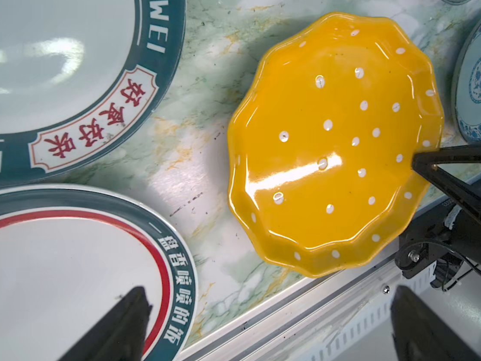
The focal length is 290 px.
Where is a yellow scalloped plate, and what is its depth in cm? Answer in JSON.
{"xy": [335, 118], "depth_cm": 24.7}
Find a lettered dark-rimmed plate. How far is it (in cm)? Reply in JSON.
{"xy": [10, 4], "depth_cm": 14.7}
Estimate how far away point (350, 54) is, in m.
0.235
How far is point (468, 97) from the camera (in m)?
0.339
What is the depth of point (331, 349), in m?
0.338
